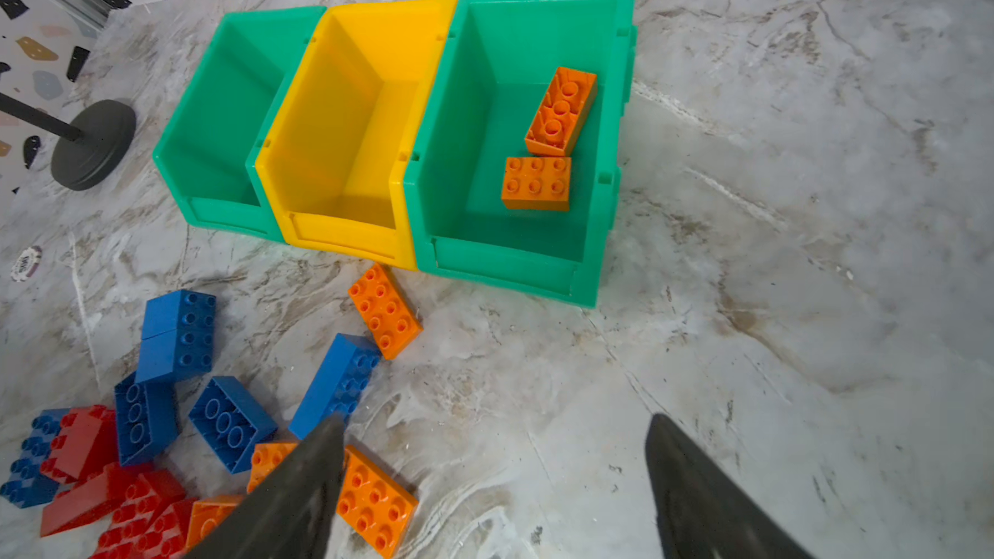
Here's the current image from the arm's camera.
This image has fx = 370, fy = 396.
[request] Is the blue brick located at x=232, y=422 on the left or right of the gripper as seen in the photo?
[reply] left
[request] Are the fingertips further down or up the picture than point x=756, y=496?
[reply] up
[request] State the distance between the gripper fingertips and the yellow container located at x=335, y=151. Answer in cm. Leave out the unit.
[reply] 29.0
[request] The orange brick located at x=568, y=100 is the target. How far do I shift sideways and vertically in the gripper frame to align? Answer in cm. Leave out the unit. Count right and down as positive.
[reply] [5.2, -4.1]
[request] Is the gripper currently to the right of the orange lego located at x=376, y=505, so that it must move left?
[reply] yes
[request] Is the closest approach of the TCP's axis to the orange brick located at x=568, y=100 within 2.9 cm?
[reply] no
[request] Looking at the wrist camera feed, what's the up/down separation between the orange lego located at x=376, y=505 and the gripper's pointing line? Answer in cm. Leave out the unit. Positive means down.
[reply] 16.8
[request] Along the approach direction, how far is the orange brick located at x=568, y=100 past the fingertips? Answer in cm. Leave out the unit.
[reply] 22.7
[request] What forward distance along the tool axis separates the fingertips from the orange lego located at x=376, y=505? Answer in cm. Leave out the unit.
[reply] 7.5
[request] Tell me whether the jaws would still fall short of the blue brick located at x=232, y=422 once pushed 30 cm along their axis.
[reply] no
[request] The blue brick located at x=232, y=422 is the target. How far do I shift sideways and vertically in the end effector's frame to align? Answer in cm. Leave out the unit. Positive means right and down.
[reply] [-19.8, 15.8]
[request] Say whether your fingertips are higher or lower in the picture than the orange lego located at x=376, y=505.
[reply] higher
